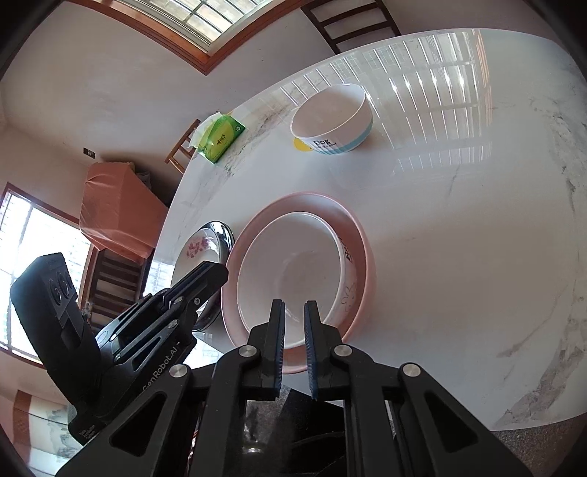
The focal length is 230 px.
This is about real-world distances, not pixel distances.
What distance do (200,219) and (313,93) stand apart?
385 millimetres

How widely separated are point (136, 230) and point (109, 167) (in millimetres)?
811

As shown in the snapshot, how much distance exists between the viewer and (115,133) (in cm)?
140.5

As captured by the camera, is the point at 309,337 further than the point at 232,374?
Yes

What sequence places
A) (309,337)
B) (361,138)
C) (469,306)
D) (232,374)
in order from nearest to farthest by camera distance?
(232,374) < (309,337) < (469,306) < (361,138)

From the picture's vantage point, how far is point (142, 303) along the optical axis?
0.529ft

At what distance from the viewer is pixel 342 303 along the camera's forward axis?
0.145m

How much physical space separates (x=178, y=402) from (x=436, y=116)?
35.5 centimetres

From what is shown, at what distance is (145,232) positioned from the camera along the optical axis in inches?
76.80

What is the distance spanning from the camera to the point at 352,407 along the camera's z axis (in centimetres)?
5.3

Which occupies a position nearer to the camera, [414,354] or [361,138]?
[414,354]

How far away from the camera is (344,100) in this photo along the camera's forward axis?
270 mm

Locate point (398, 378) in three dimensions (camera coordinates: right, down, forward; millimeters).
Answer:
(38, 46, 64)

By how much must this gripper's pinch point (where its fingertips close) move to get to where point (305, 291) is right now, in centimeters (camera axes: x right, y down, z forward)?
(1.1, 0.4, 8.4)

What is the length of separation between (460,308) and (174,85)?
1.688 meters

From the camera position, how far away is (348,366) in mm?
71

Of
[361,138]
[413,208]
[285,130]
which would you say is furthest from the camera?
[285,130]

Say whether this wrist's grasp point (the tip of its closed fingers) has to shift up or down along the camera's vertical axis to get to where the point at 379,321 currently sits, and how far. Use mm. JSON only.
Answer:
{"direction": "down", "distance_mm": 32}

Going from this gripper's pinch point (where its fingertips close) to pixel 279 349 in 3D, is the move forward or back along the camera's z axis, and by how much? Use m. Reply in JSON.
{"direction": "back", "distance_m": 0.045}

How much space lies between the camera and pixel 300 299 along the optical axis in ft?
0.697

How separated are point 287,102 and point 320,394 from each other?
0.556 metres

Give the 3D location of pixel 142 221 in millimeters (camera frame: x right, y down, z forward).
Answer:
(-1528, -281, 1913)

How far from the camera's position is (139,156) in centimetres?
177.2

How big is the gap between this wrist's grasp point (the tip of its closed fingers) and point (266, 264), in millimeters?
98

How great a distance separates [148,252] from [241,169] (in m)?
2.220

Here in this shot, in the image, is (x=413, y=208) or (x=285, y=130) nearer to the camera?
(x=413, y=208)

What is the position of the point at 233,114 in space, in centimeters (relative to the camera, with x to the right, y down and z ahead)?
(-20.8, -47.1, 66.8)
